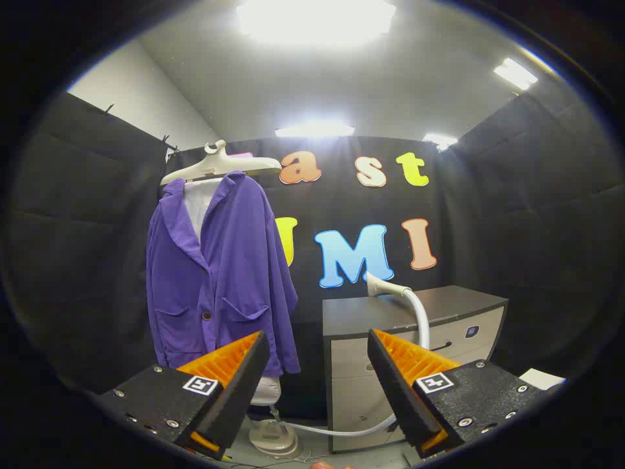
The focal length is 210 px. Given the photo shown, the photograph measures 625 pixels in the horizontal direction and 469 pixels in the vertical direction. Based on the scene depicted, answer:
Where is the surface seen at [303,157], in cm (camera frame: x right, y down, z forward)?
(-5.4, -49.0, 112.2)

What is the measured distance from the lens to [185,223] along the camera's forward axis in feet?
1.497

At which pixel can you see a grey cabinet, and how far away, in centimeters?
(450, 304), 46.3 centimeters

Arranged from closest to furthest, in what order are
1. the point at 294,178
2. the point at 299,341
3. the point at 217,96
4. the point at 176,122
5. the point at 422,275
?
the point at 299,341 < the point at 422,275 < the point at 294,178 < the point at 176,122 < the point at 217,96

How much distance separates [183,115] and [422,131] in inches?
139.83

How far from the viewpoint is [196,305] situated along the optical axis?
1.339 ft

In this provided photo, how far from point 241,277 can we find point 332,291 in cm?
58.0

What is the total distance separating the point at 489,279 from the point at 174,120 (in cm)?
308.5

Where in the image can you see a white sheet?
(541, 378)

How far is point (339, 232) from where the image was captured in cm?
100.3

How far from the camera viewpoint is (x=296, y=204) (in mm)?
1046

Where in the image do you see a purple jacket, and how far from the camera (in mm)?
(222,273), 420 mm

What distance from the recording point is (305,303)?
91.0 cm

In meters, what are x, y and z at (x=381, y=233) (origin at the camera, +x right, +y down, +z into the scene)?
(0.330, -0.007, 0.991)

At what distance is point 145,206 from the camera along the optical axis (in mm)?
966

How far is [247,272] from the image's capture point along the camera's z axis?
0.440 metres

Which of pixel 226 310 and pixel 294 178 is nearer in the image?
pixel 226 310

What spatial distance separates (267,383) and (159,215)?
0.555m

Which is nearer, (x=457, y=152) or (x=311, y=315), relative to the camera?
(x=311, y=315)

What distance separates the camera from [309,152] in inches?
44.66
